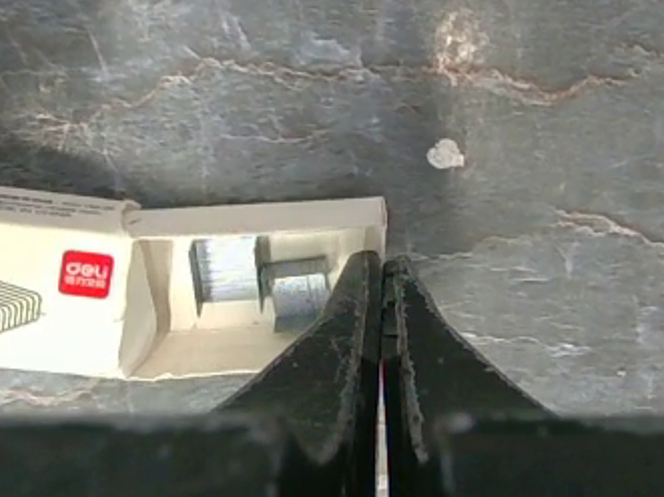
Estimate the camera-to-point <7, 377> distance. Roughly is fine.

17 cm.

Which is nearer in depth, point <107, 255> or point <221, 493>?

Point <221, 493>.

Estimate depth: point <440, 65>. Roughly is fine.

14 cm.

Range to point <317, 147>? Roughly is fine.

15 cm.

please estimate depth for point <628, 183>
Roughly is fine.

15 cm.

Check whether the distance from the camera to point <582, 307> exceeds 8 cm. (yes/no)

Yes.

